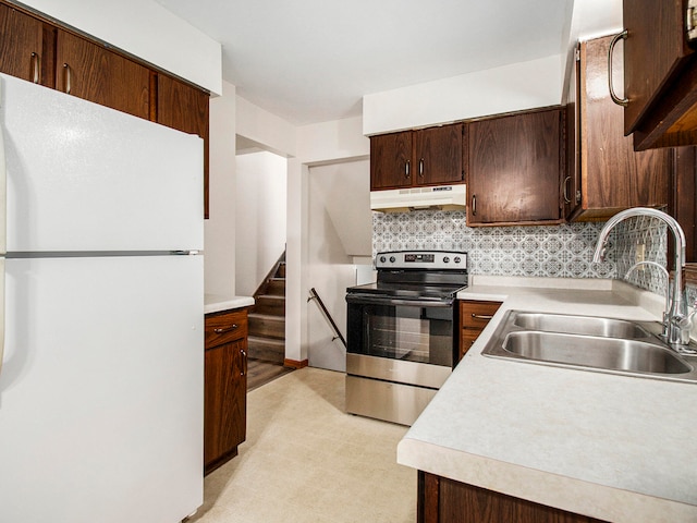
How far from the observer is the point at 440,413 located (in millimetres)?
710

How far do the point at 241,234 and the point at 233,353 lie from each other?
310 centimetres

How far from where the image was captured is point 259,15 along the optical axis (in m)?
2.13

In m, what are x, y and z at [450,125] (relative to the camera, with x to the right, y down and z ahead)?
(0.76, -1.01, 2.92)

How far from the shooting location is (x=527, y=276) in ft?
9.73

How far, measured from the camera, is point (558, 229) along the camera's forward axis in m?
2.87

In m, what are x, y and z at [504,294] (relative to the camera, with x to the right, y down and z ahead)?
(0.99, 0.21, 2.47)

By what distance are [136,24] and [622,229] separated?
2993 millimetres

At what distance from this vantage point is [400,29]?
2.28 meters

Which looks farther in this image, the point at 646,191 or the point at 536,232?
the point at 536,232

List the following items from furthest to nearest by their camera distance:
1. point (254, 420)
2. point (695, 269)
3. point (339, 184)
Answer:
point (339, 184)
point (254, 420)
point (695, 269)

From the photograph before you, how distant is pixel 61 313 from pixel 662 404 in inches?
59.6

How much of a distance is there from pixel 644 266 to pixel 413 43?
5.93 feet

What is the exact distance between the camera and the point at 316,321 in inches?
161

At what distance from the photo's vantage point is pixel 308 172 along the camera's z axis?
13.4ft

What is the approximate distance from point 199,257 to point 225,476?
4.08 feet

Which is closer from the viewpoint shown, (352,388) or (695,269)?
(695,269)

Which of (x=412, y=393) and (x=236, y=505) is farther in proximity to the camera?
(x=412, y=393)

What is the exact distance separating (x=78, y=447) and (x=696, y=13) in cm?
168

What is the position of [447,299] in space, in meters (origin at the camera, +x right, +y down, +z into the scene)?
(0.64, 0.24, 2.53)

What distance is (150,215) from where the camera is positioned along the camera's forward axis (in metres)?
1.42

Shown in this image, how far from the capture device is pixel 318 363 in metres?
4.06

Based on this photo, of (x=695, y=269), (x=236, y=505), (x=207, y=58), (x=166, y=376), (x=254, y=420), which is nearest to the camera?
(x=695, y=269)
